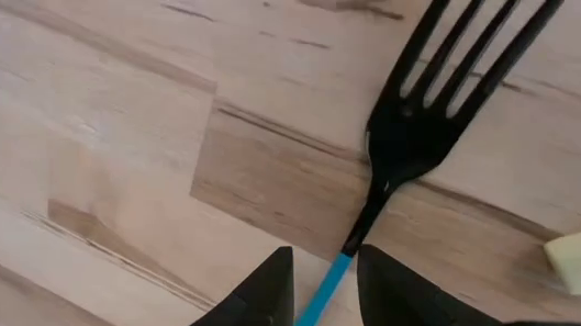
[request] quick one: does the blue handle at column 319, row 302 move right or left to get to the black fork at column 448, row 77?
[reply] right
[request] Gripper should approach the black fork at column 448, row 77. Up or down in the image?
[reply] up
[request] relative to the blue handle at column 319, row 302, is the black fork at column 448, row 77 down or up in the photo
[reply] up
